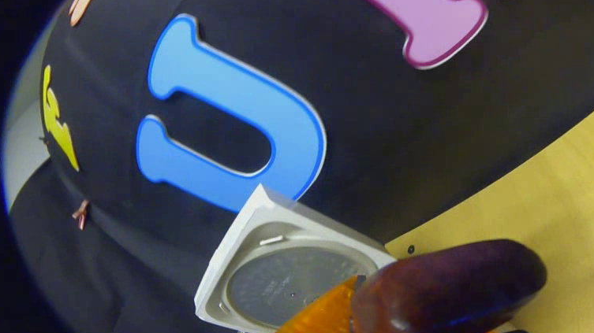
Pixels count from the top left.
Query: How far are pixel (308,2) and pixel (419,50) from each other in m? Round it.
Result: 0.15 m
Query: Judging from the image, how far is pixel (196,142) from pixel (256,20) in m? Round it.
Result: 0.19 m
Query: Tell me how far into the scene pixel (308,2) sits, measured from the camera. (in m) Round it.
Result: 0.22 m
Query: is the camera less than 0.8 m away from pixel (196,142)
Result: yes
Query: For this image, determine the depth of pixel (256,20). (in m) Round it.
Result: 0.24 m
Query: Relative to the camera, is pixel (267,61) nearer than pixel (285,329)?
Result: no
